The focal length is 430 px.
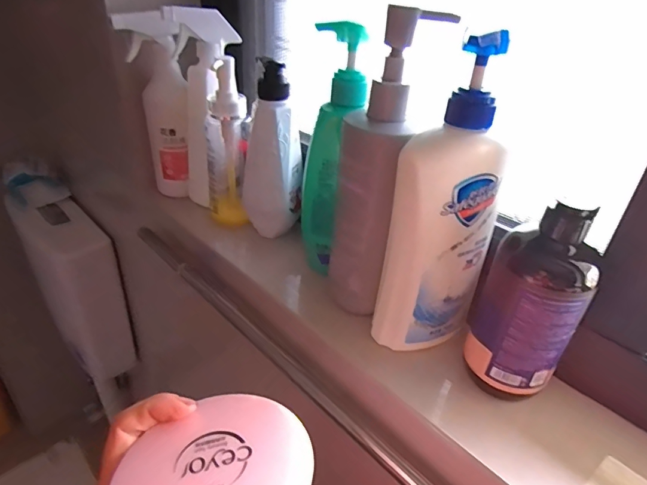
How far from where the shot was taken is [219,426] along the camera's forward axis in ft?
0.809

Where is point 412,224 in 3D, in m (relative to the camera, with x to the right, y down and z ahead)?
(0.068, -0.014, 0.326)

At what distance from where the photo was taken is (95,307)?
908 millimetres

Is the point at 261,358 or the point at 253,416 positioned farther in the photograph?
the point at 261,358

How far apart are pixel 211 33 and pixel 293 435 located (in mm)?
469

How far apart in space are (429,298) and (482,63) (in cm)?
18.4

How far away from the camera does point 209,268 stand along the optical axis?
573 mm

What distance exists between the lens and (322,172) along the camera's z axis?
0.428 m

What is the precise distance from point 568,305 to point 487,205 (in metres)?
0.091

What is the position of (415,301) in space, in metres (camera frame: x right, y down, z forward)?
(0.078, 0.050, 0.361)

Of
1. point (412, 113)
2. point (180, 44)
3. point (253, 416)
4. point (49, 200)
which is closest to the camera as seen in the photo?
point (253, 416)

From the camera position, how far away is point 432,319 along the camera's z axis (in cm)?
37.7

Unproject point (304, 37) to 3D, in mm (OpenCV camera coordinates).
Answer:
(-28, -298, 623)

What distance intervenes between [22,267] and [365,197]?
4.157 feet

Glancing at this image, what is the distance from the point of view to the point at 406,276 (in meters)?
0.349

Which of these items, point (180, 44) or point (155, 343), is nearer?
point (180, 44)

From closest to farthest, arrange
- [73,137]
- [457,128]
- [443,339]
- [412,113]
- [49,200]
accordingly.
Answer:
1. [457,128]
2. [412,113]
3. [443,339]
4. [49,200]
5. [73,137]

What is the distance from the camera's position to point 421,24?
1.046ft

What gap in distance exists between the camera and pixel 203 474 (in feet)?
0.717

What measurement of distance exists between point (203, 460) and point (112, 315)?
0.802 meters

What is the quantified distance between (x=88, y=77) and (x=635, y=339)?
3.034 feet

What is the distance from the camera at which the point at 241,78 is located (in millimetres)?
611

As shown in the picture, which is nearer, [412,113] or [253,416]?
[253,416]
